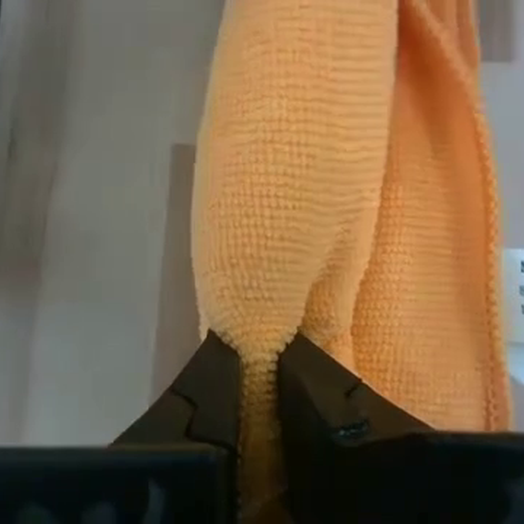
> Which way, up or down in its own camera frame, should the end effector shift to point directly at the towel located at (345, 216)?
Up.
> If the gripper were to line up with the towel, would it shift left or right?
Right.
